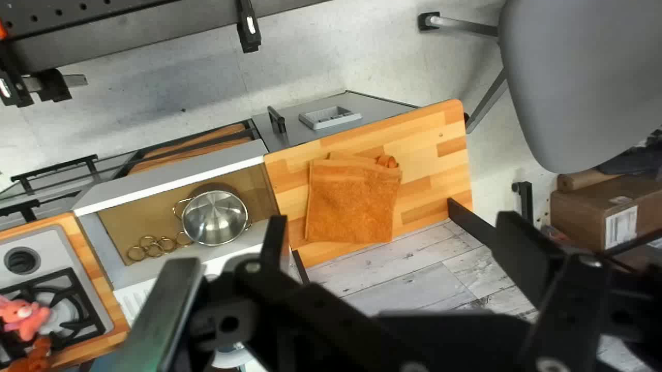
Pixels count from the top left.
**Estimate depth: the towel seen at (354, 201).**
Approximately 730 mm

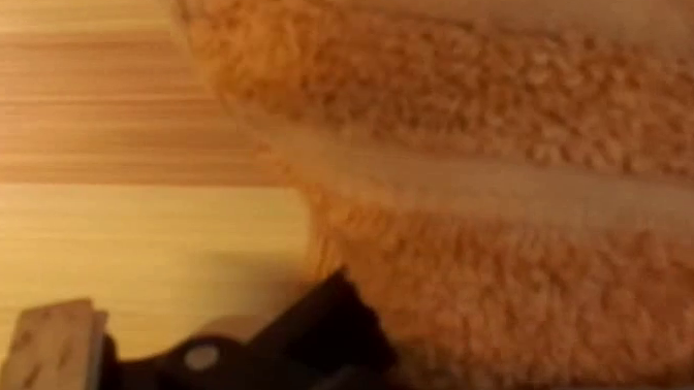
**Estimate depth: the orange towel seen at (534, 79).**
Approximately 118 mm

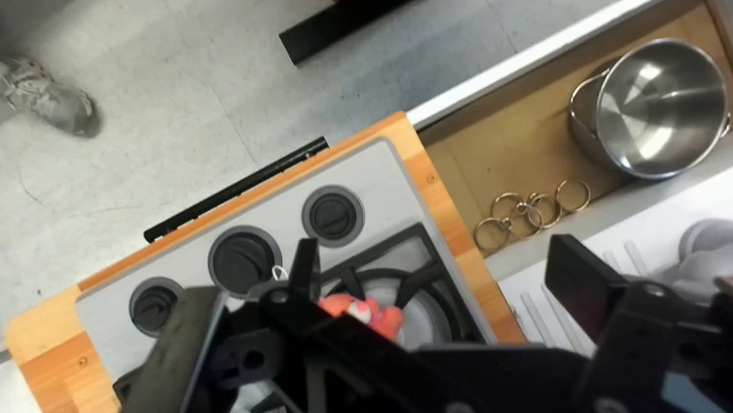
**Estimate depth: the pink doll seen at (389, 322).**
Approximately 296 mm

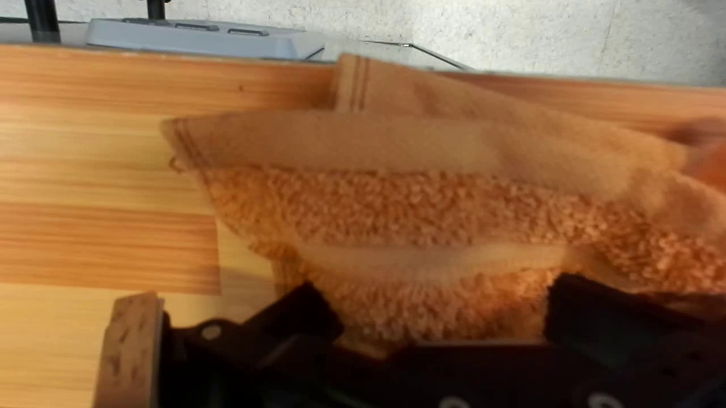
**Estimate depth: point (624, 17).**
Approximately 639 mm

